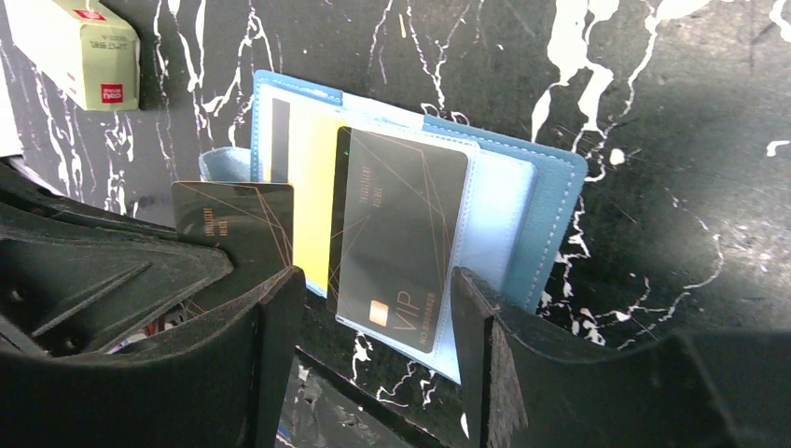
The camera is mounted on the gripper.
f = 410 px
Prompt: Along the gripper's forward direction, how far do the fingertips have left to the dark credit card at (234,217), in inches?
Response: 1.8 in or so.

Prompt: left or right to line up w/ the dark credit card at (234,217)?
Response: left

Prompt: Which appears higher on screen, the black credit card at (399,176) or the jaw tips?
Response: In the image, the black credit card at (399,176) appears higher than the jaw tips.

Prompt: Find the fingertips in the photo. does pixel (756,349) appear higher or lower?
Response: Pixel (756,349) is lower in the photo.

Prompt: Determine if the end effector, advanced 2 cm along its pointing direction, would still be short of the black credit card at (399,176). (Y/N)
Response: Y

